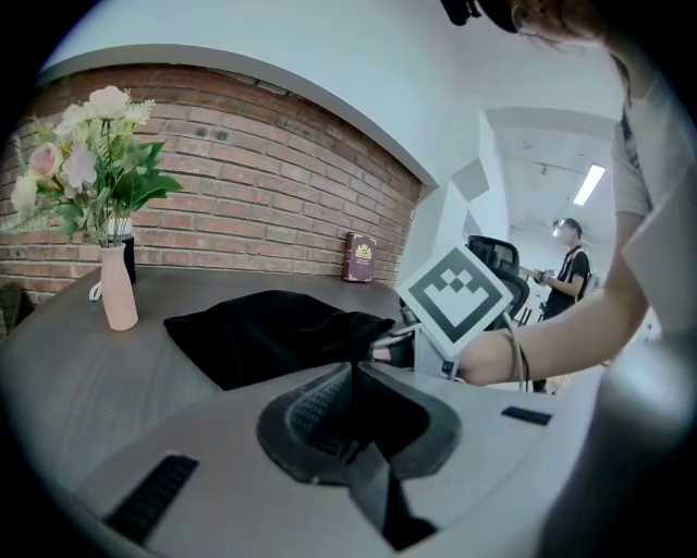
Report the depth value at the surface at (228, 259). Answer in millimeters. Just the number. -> 492
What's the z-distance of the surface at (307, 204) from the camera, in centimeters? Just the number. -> 60.0
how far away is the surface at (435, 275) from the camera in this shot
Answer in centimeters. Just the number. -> 11.1
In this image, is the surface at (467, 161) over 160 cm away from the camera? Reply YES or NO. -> NO
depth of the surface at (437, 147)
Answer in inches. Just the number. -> 28.4
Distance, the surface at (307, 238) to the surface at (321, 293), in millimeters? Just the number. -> 260
